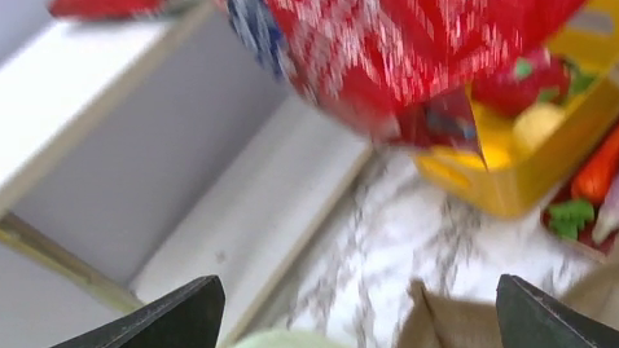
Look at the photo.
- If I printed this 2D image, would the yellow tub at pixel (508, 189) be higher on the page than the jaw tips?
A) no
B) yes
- B
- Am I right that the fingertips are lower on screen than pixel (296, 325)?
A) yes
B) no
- B
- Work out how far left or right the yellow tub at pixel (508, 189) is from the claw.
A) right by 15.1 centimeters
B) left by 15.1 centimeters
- A
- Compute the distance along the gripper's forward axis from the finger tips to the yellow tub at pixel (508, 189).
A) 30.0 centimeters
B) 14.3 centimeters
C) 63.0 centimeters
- A
